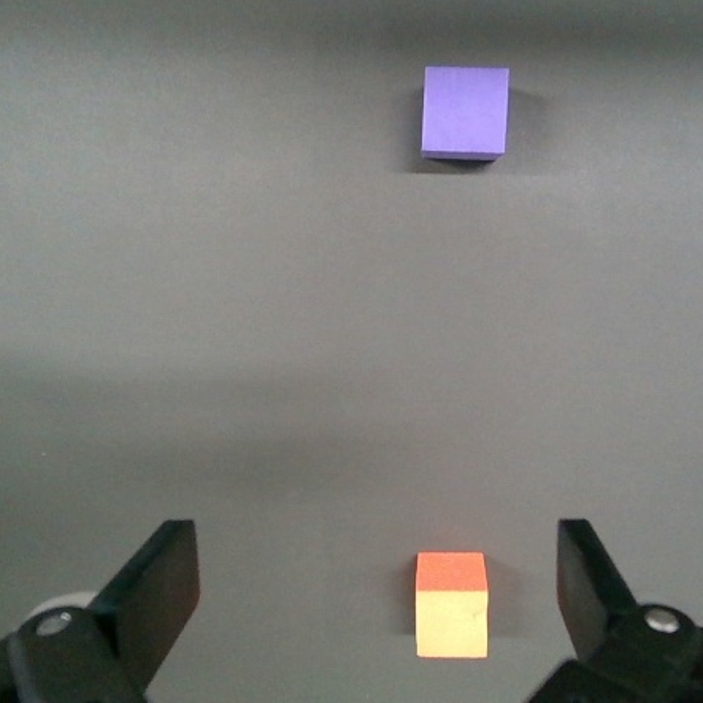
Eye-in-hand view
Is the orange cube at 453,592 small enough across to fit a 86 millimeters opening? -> Yes
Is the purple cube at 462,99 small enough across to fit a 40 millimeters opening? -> No
